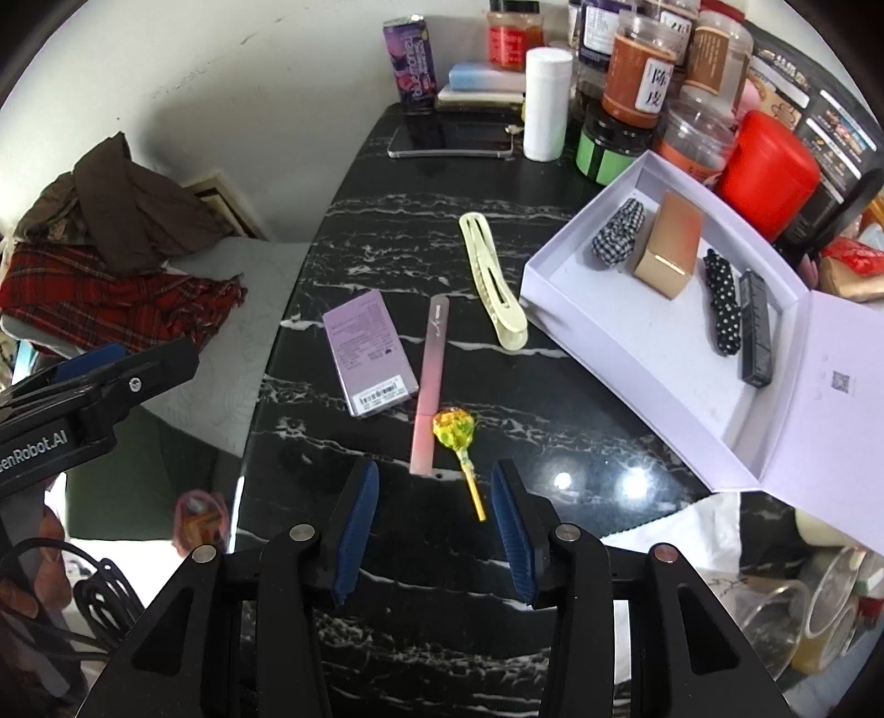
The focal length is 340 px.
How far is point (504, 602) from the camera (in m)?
0.193
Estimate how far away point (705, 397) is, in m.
0.210
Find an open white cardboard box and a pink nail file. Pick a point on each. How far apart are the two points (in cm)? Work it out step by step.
Open white cardboard box: at (652, 354), depth: about 22.7 cm
Pink nail file: at (432, 384), depth: about 23.4 cm
Difference in the image plane: about 17.3 cm
Depth difference = 23.4 - 22.7 = 0.7 cm
Distance = sqrt(difference in the image plane^2 + depth difference^2) = sqrt(17.3^2 + 0.7^2) = 17.3 cm
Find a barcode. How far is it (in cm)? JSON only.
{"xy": [378, 395], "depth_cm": 23.3}
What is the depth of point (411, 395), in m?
0.235
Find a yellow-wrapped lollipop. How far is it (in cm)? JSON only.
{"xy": [456, 437], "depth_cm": 21.3}
